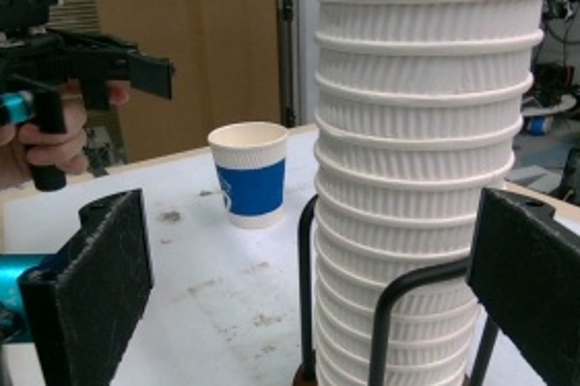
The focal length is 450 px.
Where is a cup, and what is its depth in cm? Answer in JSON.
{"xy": [254, 162], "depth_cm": 42.9}
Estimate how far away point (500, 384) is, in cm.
27.4
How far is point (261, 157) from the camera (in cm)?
42.8
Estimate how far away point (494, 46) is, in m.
0.14
